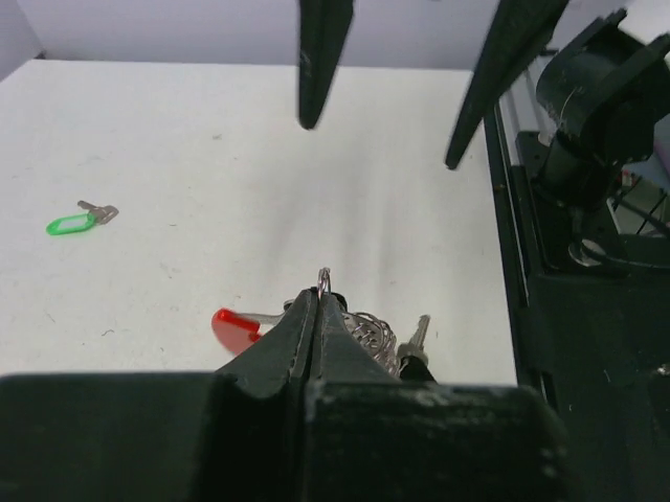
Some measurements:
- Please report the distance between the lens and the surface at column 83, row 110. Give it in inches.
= 21.7
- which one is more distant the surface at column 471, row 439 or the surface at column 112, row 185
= surface at column 112, row 185
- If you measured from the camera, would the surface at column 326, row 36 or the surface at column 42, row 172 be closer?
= surface at column 326, row 36
